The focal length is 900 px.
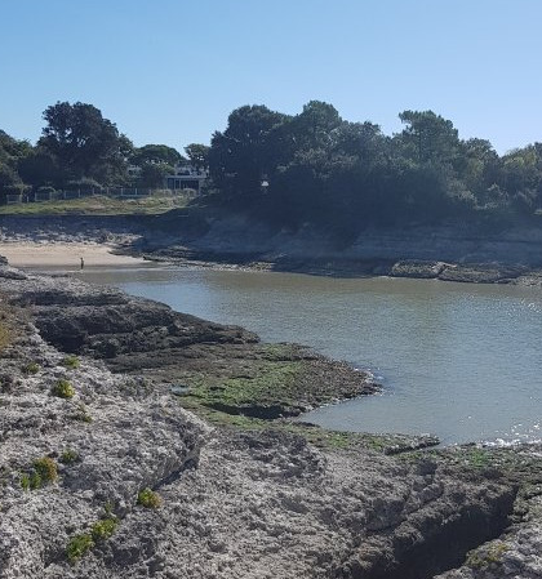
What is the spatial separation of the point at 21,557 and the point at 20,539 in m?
0.24

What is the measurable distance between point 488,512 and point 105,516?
22.5 ft

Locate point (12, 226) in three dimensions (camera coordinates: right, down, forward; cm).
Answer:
(-2174, -525, 7629)

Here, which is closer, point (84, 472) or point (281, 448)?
point (84, 472)

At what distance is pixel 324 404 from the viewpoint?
23.7 metres

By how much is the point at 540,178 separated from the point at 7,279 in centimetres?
5272

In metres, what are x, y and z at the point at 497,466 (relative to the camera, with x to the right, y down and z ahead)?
(4.48, 3.49, 17.41)

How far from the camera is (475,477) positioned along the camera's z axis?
15.9 metres

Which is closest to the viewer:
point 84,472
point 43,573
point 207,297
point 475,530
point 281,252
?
point 43,573

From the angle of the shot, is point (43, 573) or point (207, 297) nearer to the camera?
point (43, 573)

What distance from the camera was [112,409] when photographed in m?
13.4

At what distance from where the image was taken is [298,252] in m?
71.5

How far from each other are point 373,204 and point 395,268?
1148cm

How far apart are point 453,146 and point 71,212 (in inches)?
1345

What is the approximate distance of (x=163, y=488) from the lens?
39.9 feet

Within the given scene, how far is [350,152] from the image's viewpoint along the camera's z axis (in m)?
80.3

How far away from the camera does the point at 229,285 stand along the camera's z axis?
5504 cm

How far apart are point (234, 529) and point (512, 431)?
11.3m

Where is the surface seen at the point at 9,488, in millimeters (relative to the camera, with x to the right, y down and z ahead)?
(-3050, 2318, 10332)

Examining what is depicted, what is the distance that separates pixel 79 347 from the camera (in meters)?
27.0

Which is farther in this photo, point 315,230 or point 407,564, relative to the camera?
point 315,230

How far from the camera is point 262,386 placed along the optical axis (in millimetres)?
24307

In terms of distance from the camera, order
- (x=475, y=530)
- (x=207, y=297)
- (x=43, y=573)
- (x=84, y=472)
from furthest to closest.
(x=207, y=297), (x=475, y=530), (x=84, y=472), (x=43, y=573)
